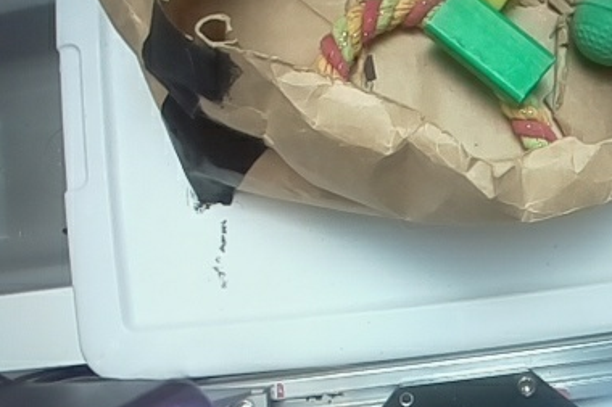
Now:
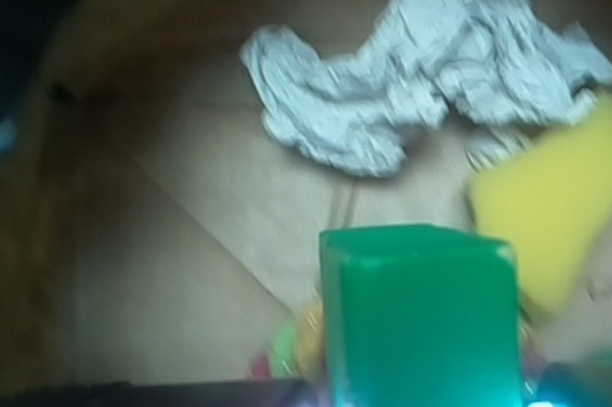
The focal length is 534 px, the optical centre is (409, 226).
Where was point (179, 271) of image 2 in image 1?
[263, 7]
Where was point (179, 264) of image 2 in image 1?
[263, 4]
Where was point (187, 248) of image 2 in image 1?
out of view
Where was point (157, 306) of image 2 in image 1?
[251, 28]
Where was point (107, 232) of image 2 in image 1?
out of view
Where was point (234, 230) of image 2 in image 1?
out of view
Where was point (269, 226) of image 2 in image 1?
out of view
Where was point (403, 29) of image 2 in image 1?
out of view
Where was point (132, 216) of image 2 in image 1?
out of view
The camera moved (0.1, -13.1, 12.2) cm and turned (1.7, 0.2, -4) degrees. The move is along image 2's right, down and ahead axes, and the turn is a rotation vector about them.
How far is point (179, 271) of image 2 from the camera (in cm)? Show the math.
Same point in image 1: (263, 7)
Lens distortion: small
Corrected for the turn = (263, 7) rotated by (-1.7, -0.2, 4) degrees = (278, 16)
Shift in y = 16 - 271 = -255 px
Pixels from centre = 16 - 226 = -210 px
Depth = (focal length * move down - pixels from centre * move ahead) / shift = (534 * (-13.1) - (-210) * 12.2) / (-255) = (-6995.4 - (-2562)) / (-255) = -4433.4 / (-255) = 17.4 cm
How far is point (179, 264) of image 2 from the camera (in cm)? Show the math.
Same point in image 1: (263, 4)
Lens distortion: small
Corrected for the turn = (263, 4) rotated by (-1.7, -0.2, 4) degrees = (278, 13)
Shift in y = 13 - 264 = -251 px
Pixels from centre = 13 - 226 = -213 px
Depth = (focal length * move down - pixels from centre * move ahead) / shift = (534 * (-13.1) - (-213) * 12.2) / (-251) = (-6995.4 - (-2598.6)) / (-251) = -4396.8 / (-251) = 17.5 cm
